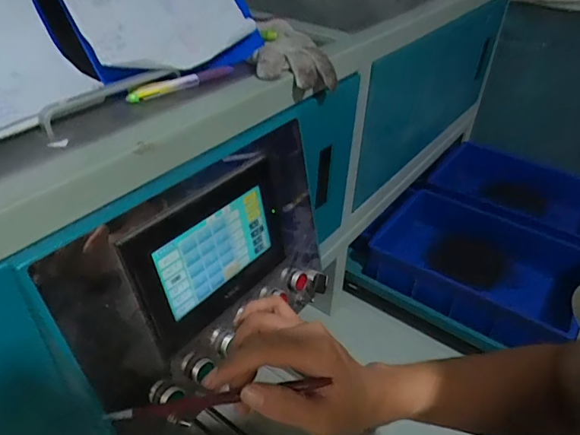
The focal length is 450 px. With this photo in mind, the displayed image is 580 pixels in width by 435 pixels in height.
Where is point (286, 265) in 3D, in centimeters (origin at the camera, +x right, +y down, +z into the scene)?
(-0.4, 6.4, 60.5)

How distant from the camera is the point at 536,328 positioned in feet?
2.683

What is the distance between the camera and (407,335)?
961mm

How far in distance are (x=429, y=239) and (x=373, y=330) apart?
24.1cm

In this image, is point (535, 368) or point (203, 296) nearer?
point (535, 368)

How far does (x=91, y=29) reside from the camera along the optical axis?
484mm

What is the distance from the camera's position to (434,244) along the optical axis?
1028 millimetres

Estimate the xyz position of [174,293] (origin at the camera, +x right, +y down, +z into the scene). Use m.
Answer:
(-0.116, 0.076, 0.457)

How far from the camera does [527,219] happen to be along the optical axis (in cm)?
105.6

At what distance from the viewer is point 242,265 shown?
526 mm

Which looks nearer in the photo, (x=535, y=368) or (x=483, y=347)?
(x=535, y=368)

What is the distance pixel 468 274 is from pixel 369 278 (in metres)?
0.262

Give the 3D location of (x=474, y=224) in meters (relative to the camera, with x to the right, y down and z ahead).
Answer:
(0.419, 0.016, 1.031)

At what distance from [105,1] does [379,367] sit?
47.3 cm

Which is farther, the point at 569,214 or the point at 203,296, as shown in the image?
the point at 569,214

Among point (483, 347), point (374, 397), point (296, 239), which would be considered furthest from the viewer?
point (483, 347)

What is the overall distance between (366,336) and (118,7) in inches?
30.18

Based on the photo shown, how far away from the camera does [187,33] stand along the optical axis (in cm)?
55.1

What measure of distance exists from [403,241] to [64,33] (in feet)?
2.550

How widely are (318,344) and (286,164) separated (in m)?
0.295

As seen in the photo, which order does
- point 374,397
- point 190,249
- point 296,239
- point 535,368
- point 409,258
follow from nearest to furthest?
point 374,397, point 535,368, point 190,249, point 296,239, point 409,258

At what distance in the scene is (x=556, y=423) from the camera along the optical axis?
1.294 feet

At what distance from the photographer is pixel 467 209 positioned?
104.2 cm
